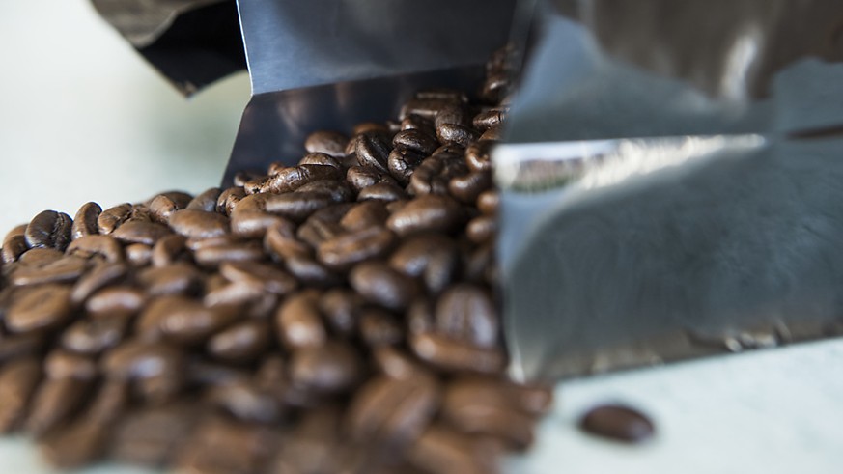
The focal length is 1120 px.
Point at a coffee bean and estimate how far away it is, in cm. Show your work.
Pixel: (355, 247)
Endpoints: (319, 258), (394, 236)
Span in the image = √((394 − 319)² + (258 − 236)²) = 78 px
Physical span ≈ 1.1 cm
Distance from the camera = focal length × physical span / span in the image = 1120 × 1.1 / 78 = 15.8 cm
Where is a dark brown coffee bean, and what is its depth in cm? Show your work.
Pixel: (392, 410)
Endpoints: (348, 427), (438, 393)
Span in the image = √((438 − 348)² + (427 − 393)²) = 96 px
Physical span ≈ 1.2 cm
Distance from the camera = focal length × physical span / span in the image = 1120 × 1.2 / 96 = 14.0 cm
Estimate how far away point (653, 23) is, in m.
0.151
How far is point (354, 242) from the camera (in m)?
0.159
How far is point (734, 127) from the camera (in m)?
0.154
